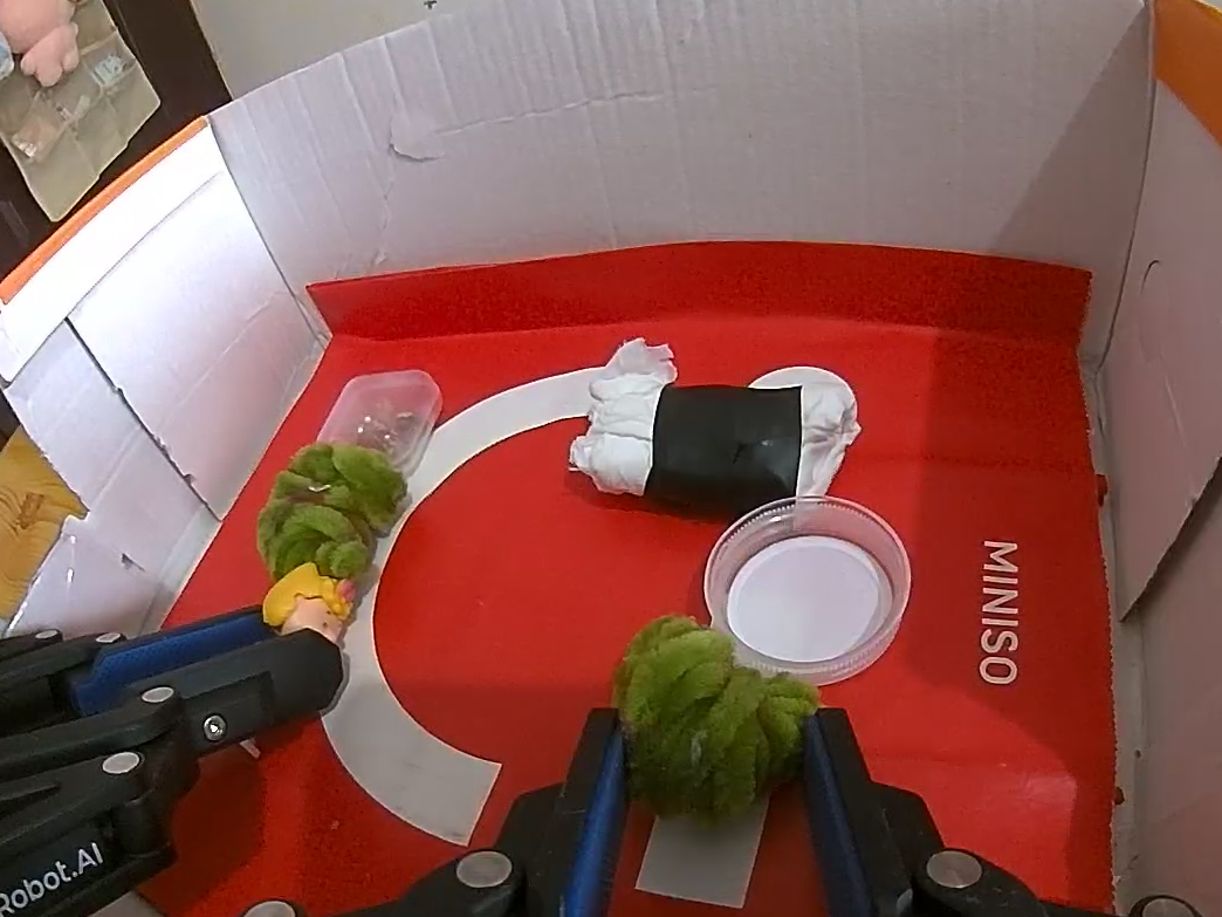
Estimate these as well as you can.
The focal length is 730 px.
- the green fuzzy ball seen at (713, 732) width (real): 3.4 cm
